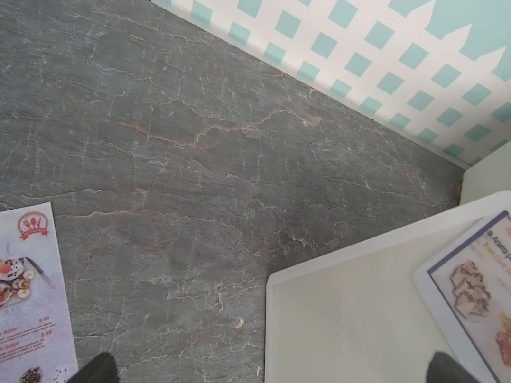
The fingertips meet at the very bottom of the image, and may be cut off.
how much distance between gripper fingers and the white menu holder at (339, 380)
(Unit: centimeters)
About 15.5 cm.

